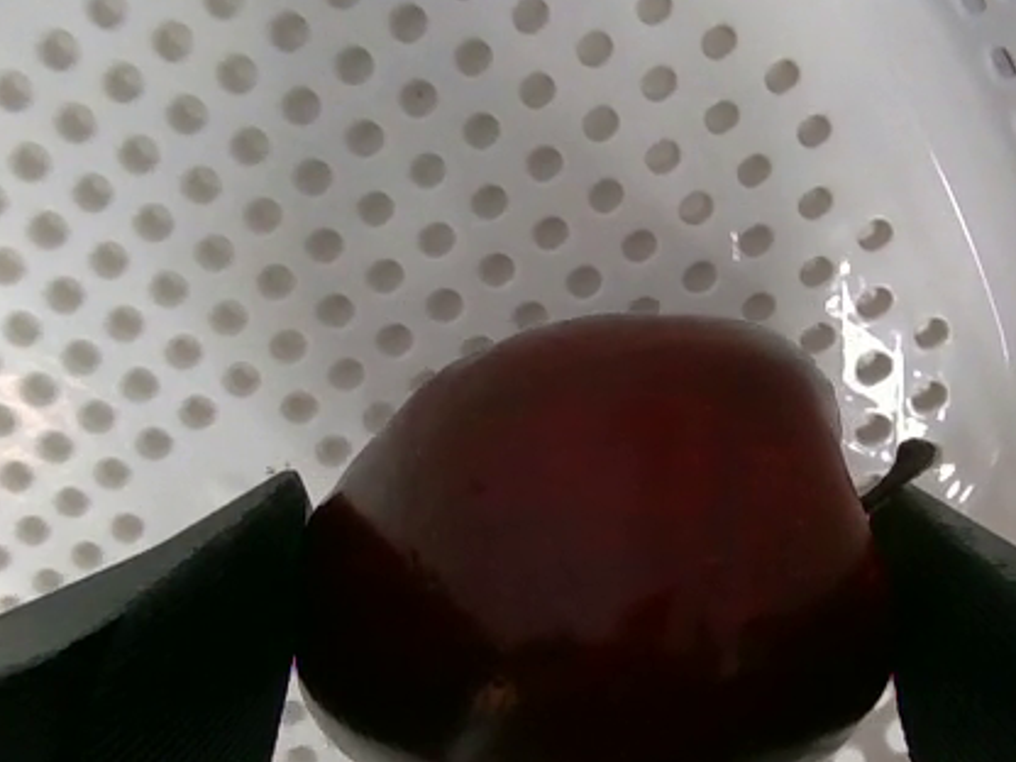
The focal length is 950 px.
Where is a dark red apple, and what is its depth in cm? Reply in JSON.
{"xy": [599, 621], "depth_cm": 10.3}
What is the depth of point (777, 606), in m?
0.107
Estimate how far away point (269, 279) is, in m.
0.173
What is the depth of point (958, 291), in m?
0.172
